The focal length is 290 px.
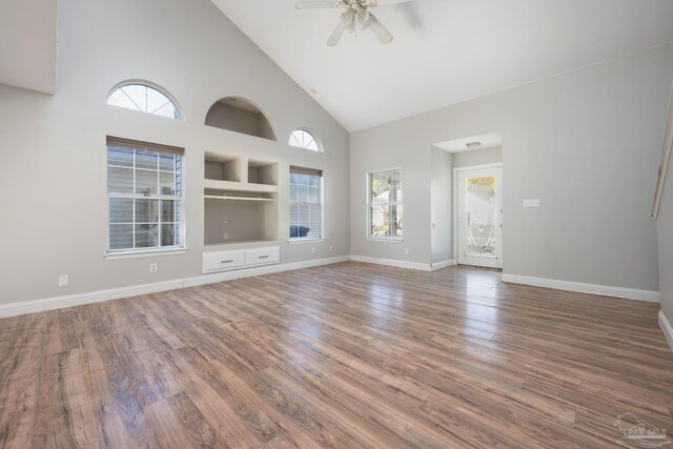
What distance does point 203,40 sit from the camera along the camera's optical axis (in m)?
4.70

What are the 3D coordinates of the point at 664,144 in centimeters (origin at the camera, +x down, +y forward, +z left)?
(-67, 240, -275)

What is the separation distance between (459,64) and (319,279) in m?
4.19

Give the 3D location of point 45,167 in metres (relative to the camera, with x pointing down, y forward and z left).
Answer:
(-0.68, 3.41, 3.48)

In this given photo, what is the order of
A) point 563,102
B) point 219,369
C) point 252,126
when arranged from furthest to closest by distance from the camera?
point 252,126
point 563,102
point 219,369

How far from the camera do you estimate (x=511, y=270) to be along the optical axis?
474 centimetres

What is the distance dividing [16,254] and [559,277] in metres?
7.10

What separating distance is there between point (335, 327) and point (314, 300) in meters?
0.99

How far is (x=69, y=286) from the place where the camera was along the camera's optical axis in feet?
11.7

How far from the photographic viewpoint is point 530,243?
179 inches

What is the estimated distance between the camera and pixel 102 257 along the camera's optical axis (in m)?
3.79

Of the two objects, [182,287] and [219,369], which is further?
[182,287]

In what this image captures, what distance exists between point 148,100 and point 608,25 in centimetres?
618

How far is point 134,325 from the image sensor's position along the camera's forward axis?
2.94 m

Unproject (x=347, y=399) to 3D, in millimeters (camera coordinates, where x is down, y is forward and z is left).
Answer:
(1049, 1717, -66)

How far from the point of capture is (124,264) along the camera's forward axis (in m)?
3.96

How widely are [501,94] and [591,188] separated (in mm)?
2024

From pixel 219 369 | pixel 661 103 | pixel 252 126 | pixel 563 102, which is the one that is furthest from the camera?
pixel 252 126

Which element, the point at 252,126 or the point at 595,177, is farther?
the point at 252,126

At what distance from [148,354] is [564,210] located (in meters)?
5.39

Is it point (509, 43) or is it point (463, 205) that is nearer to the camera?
point (509, 43)

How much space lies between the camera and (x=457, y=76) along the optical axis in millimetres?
4727

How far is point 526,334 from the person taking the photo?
264 centimetres
